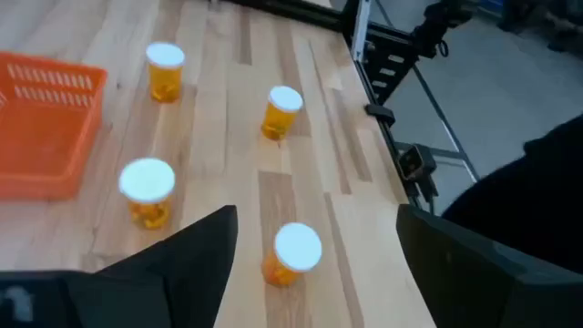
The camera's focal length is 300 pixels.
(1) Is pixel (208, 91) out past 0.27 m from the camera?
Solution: yep
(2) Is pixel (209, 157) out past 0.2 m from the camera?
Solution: yep
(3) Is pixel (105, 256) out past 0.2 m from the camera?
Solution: yep
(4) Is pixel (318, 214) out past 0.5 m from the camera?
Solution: nope
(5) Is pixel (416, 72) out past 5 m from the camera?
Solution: nope
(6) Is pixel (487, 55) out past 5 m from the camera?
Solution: nope
